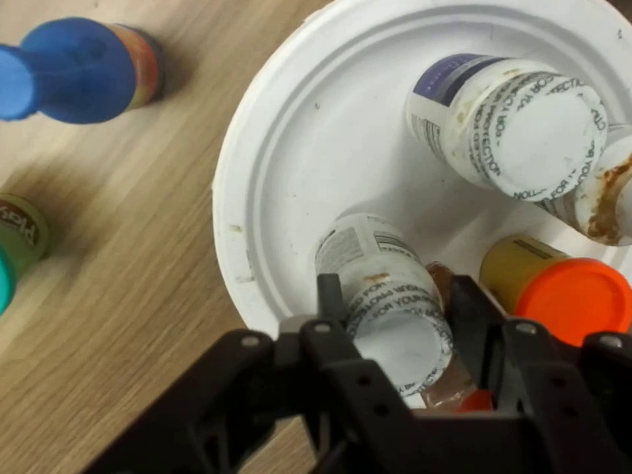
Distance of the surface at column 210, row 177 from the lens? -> ~23.1 centimeters.
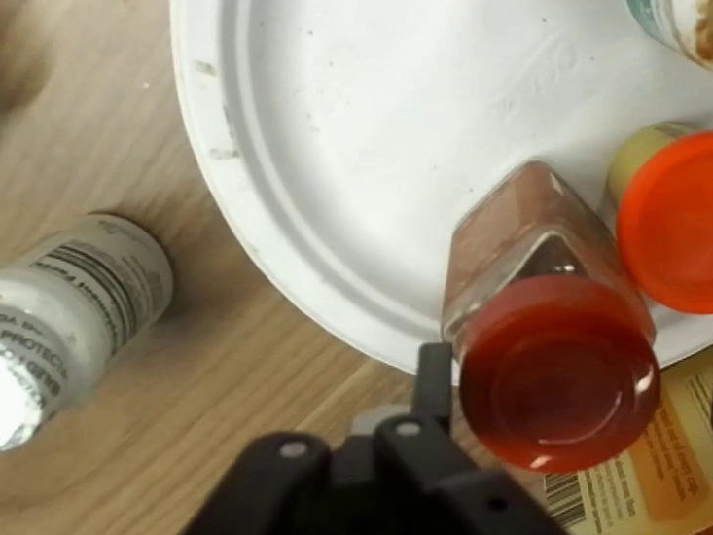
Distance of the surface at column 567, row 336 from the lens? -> ~14.2 centimeters.
